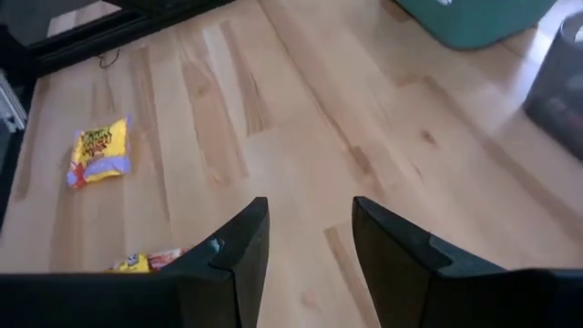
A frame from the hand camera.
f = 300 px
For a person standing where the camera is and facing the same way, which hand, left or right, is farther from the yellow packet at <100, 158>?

right

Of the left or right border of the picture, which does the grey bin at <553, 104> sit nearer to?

right

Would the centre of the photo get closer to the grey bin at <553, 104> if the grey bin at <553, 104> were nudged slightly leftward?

yes

